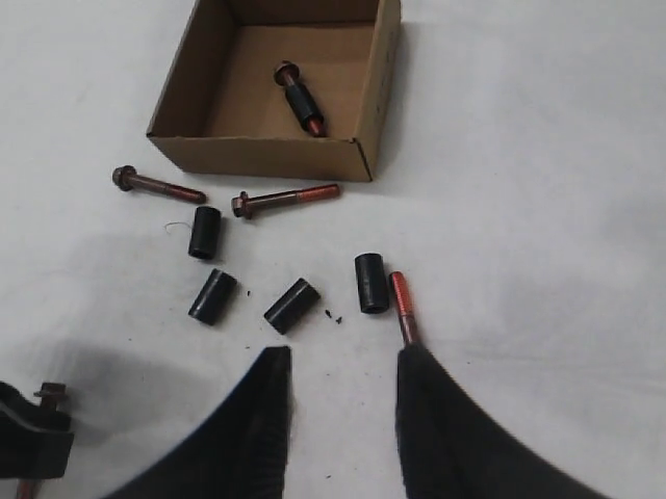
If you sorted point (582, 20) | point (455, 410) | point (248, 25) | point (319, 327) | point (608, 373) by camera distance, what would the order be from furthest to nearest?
point (248, 25) > point (582, 20) > point (319, 327) > point (608, 373) > point (455, 410)

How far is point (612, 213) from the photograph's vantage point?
0.31 meters

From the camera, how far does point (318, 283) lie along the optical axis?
0.33m

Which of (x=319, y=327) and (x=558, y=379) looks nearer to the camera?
(x=558, y=379)

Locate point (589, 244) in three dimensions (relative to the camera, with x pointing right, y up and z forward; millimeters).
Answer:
(149, -10, 301)

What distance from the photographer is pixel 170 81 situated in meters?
0.36

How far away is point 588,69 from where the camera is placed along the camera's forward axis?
35.1 cm

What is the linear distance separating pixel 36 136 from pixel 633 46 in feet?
1.53

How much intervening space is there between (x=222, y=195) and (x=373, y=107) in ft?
0.41

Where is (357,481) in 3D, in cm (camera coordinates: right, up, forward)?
(1.2, -13.6, 27.5)

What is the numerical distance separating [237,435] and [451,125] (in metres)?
0.31

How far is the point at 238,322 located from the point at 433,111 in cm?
19.8

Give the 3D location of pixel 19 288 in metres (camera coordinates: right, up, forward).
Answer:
(-0.230, -0.044, 0.374)

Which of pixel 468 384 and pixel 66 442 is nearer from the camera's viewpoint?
pixel 66 442

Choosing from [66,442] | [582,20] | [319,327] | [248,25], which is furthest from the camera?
[248,25]

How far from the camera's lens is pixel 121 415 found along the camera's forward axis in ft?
1.04

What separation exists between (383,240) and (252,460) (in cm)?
25.4

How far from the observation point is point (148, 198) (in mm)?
384

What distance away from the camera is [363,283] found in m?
0.30

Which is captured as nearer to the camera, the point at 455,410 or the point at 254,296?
the point at 455,410

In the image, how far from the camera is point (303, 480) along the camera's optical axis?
0.28 meters

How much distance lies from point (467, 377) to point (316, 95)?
229 mm

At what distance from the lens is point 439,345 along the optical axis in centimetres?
29.5
